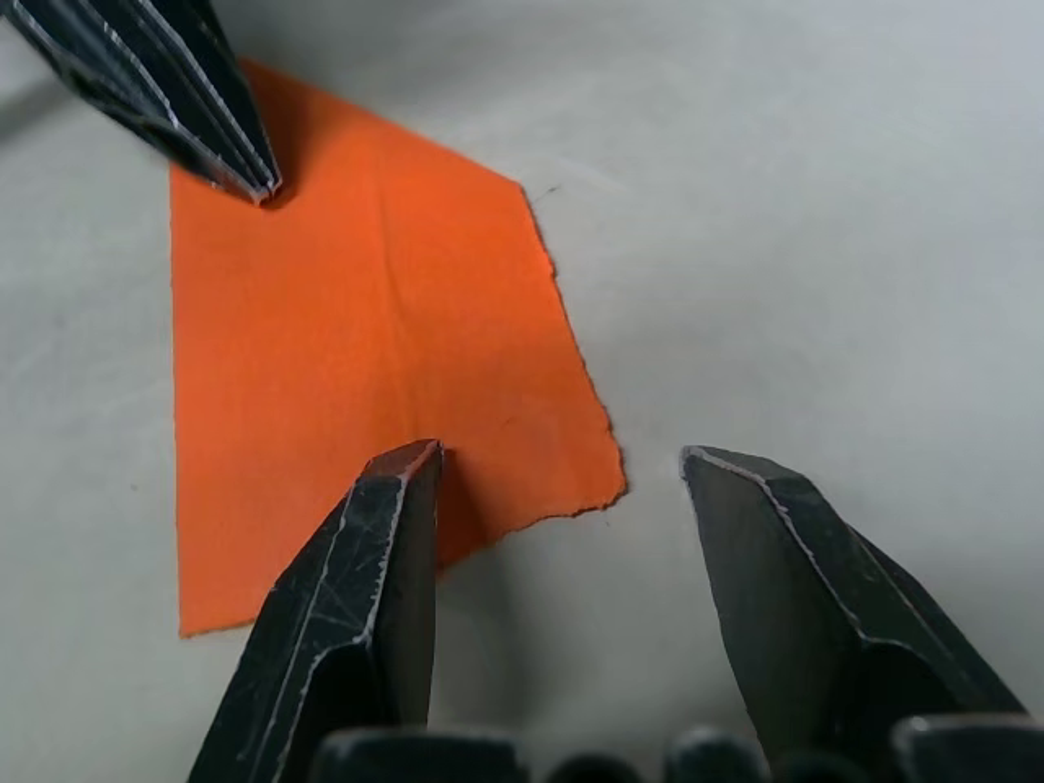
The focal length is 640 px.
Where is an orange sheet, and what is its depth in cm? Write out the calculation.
Location: (364, 317)
Edges: (175, 366), (549, 261)
Size in the image = √((549 − 175)² + (366 − 261)²) = 388 px
True size ≈ 7.2 cm
Distance = focal length × true size / size in the image = 640 × 7.2 / 388 = 11.9 cm
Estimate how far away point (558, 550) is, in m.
0.10
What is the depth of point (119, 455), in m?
0.11
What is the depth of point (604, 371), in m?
0.11
